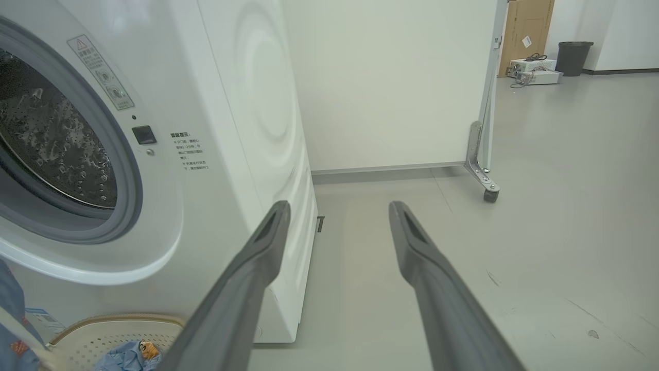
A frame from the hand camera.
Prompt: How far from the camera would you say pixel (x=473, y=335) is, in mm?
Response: 56

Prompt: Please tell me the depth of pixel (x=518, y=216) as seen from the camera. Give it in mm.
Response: 815

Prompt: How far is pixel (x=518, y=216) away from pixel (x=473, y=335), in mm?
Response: 971

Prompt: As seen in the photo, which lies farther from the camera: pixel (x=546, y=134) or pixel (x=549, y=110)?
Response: pixel (x=549, y=110)

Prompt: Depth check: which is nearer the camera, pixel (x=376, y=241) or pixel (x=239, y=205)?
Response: pixel (x=239, y=205)

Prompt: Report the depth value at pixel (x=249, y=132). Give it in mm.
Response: 379

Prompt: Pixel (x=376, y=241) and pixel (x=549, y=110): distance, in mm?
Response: 1857

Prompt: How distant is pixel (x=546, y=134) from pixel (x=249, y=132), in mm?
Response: 1680

